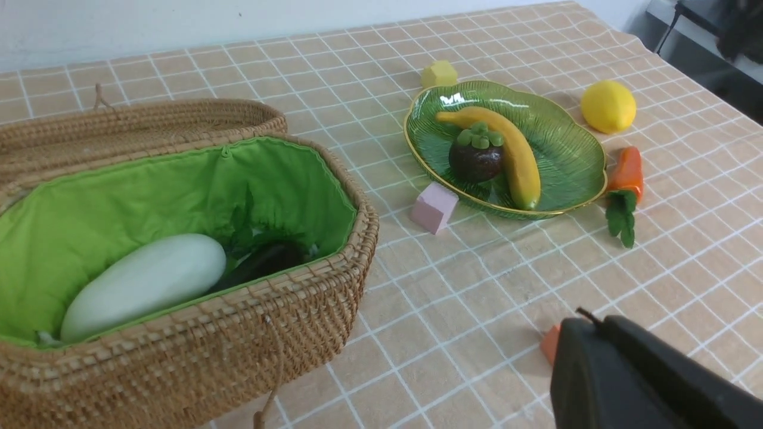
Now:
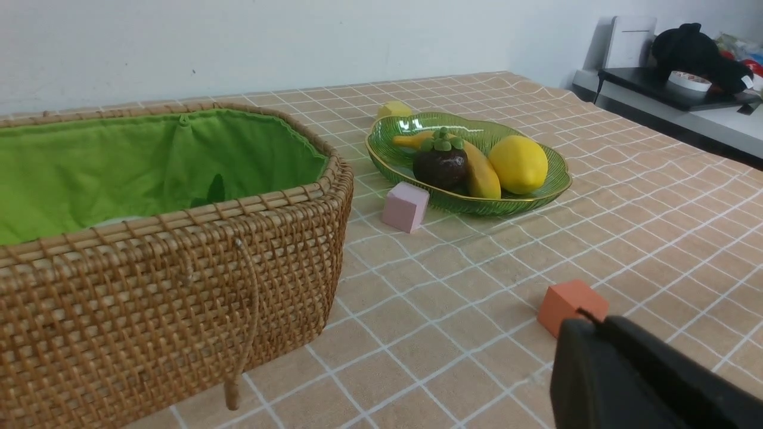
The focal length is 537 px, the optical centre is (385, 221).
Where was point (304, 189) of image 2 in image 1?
[328, 262]
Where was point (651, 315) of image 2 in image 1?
hidden
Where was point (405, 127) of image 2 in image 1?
[448, 102]
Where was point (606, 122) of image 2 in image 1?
[667, 83]
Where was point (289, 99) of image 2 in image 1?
[335, 44]
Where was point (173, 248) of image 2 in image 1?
[210, 331]
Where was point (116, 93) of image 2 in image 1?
[163, 40]
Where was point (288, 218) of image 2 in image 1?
[312, 291]
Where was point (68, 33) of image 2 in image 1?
out of view
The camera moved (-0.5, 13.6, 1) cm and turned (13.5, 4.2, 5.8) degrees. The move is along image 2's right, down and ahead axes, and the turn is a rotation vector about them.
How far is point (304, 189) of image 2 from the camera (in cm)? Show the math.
Same point in image 1: (328, 262)
Lens distortion: small
Corrected for the turn = (328, 262) rotated by (-13.5, -4.2, -5.8) degrees = (295, 403)
Parallax in y = 403 - 189 = 214 px
Pixels from centre = 403 - 221 = 182 px
Depth = (focal length · move down - pixels from centre · move ahead) / parallax = (537 · 13.6 - 182 · 1) / 214 = (7303.2 - 182) / 214 = 7121.2 / 214 = 33.3 cm
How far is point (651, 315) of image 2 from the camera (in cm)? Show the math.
Same point in image 1: hidden, so can't triangulate
Estimated depth ≈ 50.6 cm
